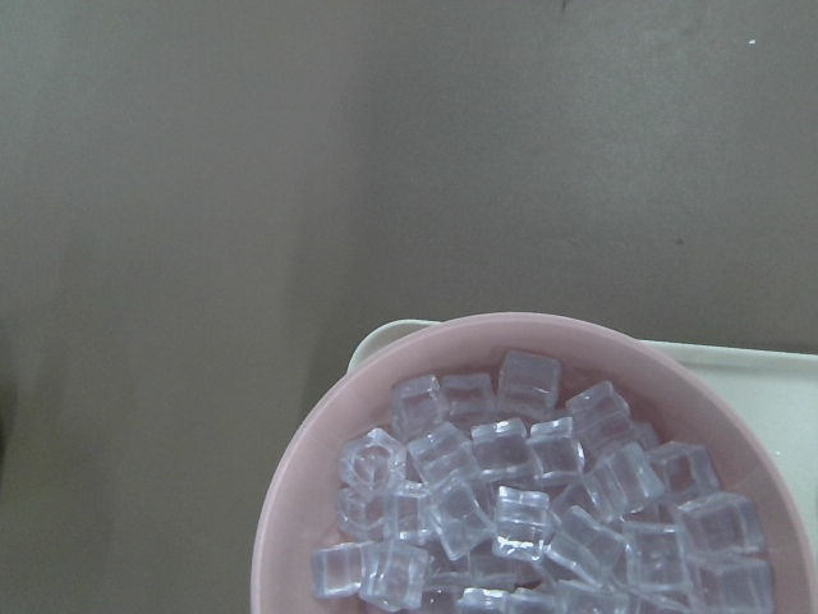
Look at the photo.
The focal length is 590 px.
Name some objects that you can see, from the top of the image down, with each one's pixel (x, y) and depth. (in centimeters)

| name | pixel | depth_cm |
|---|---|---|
| clear plastic ice cube | [528, 383] | 26.2 |
| white tray | [776, 394] | 29.6 |
| clear plastic ice cube | [470, 399] | 27.1 |
| clear plastic ice cube | [418, 404] | 27.1 |
| clear plastic ice cube | [501, 450] | 26.1 |
| clear plastic ice cube | [440, 454] | 26.3 |
| clear plastic ice cube | [560, 458] | 25.5 |
| clear plastic ice cube | [373, 464] | 27.0 |
| clear plastic ice cube | [686, 472] | 23.4 |
| clear plastic ice cube | [626, 479] | 24.1 |
| clear plastic ice cube | [407, 508] | 26.1 |
| pink bowl | [297, 518] | 24.8 |
| clear plastic ice cube | [361, 518] | 26.8 |
| clear plastic ice cube | [721, 522] | 22.4 |
| clear plastic ice cube | [524, 523] | 24.9 |
| clear plastic ice cube | [582, 545] | 24.1 |
| clear plastic ice cube | [656, 555] | 23.1 |
| clear plastic ice cube | [336, 571] | 25.8 |
| clear plastic ice cube | [395, 572] | 25.4 |

